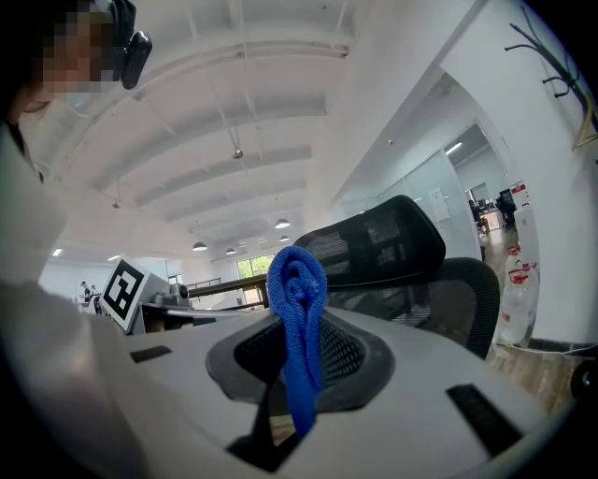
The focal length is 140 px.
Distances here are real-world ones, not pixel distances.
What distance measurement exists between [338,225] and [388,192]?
4.368 meters

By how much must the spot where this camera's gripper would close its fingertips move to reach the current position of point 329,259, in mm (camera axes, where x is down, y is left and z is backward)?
(1, -75, -248)

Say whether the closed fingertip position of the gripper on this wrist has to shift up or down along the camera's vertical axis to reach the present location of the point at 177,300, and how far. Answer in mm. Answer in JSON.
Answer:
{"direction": "down", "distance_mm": 31}

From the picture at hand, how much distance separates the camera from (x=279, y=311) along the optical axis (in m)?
0.080

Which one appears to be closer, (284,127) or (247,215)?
(284,127)

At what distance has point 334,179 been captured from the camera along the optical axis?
275.2cm

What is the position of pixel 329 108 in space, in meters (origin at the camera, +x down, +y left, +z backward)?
(-2.393, -0.489, -2.032)

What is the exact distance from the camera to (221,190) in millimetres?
3892

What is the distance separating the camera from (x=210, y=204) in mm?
4275

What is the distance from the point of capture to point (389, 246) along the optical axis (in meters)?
0.249

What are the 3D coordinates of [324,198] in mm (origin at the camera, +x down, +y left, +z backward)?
(-1041, -579, -3618)

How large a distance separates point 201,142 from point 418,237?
3.697 meters

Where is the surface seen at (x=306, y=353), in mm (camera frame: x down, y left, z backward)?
(78, -2, -81)

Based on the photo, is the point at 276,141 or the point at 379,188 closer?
the point at 276,141

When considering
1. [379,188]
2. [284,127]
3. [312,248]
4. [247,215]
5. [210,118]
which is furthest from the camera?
[247,215]

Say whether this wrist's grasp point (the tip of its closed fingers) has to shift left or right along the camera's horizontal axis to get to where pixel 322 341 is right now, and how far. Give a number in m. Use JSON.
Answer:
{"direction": "right", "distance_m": 0.020}

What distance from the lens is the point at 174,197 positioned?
3.330 m

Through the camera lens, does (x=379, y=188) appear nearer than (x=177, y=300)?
No

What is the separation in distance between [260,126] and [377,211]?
10.054 ft

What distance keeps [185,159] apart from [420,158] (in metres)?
5.335

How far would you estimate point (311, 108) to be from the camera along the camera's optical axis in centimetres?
210.9

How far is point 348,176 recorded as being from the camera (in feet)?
7.302

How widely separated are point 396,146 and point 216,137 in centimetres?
393.2

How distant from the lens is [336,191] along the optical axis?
9.255ft

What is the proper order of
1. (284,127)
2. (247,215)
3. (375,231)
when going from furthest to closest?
(247,215)
(284,127)
(375,231)

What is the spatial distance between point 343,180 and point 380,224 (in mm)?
2464

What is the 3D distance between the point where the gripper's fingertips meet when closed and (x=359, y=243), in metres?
0.249
